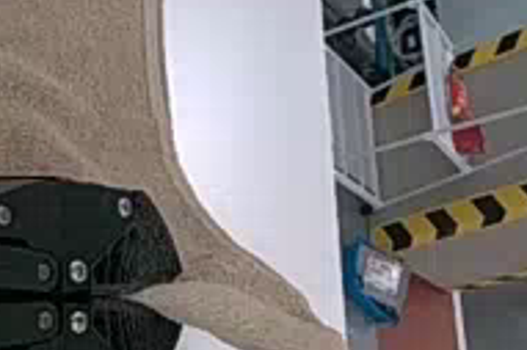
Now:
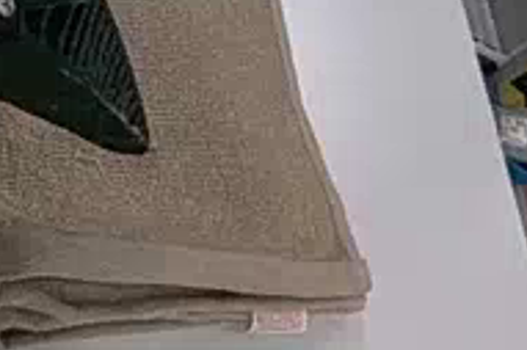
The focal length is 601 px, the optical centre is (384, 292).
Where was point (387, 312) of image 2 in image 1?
out of view
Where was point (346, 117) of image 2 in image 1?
out of view
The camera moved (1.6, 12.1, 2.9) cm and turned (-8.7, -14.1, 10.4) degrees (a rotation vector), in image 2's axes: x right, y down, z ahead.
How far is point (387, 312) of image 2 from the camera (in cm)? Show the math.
Same point in image 1: out of view, so can't triangulate
Depth by eye ≈ 31.8 cm
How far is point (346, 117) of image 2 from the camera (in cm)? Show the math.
Same point in image 1: out of view, so can't triangulate
Depth by eye ≈ 33.6 cm
